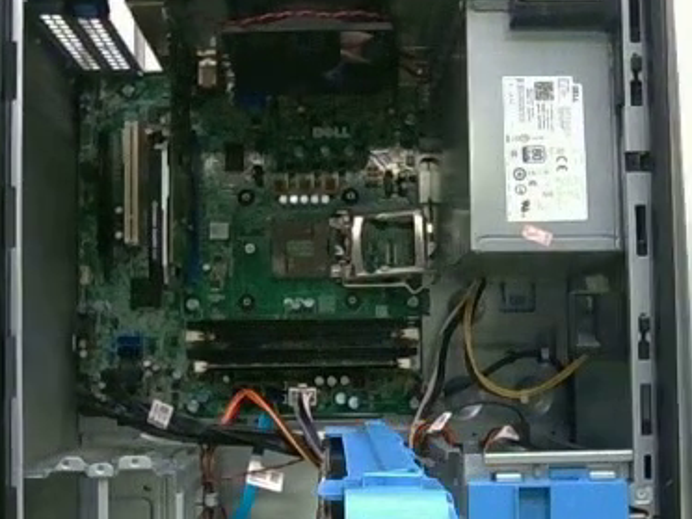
1. distance from camera to point x=451, y=324? [millimetres]
about 517 millimetres
2. How far away from the viewer does point x=653, y=162 sit? [millimetres]
about 387 millimetres
3. I need to know if point x=198, y=108 is closer than 730 millimetres to the camera.
yes
